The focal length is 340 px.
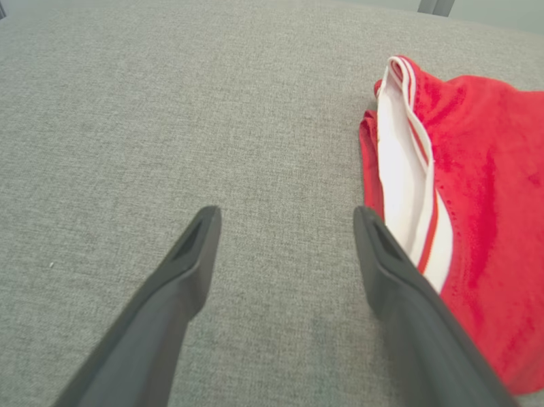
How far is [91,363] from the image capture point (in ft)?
0.206

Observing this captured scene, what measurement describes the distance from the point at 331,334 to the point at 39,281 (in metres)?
0.129

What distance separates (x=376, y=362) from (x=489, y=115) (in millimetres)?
144

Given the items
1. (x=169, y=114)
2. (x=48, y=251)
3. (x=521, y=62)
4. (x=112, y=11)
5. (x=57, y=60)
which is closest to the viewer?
(x=48, y=251)

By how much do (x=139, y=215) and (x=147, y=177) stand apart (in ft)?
0.081

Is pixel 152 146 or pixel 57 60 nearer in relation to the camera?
pixel 152 146

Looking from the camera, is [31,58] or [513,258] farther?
[31,58]

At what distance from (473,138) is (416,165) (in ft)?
0.135

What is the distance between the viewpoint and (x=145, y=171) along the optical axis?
0.181 metres

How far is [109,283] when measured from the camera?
0.480 feet

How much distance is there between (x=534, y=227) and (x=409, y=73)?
3.93 inches

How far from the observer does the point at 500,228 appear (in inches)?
5.80

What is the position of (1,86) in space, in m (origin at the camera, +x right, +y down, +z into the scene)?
(-0.186, -0.081, 0.223)

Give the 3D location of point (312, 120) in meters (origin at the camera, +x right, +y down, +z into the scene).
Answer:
(0.027, -0.054, 0.213)

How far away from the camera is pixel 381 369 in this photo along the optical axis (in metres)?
0.134

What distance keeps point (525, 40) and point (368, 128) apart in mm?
283

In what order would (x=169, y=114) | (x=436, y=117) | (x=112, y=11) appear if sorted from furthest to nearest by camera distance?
(x=112, y=11) > (x=169, y=114) > (x=436, y=117)

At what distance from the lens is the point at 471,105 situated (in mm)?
183

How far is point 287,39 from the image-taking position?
11.24 inches

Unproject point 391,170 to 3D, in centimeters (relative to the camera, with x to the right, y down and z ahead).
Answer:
(6.0, -1.7, 16.3)

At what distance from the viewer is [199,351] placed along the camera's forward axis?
0.442ft

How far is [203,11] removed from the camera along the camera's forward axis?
320 millimetres

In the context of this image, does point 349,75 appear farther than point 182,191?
Yes
